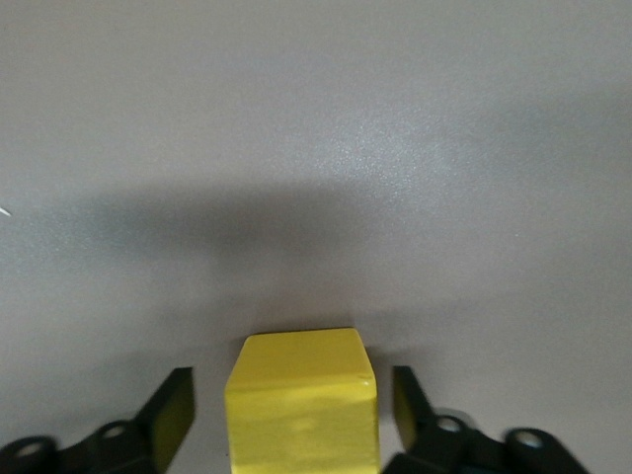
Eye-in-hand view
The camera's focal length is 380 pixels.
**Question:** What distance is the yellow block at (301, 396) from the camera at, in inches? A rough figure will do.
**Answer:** about 5 in

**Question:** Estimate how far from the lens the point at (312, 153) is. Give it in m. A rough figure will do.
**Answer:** about 0.16 m

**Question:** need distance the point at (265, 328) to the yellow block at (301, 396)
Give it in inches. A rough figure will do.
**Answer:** about 2 in

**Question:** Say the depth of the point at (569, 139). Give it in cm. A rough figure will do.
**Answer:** about 16 cm

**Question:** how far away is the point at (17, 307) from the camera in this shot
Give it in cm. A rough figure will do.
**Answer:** about 17 cm

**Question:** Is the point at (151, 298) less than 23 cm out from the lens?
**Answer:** yes

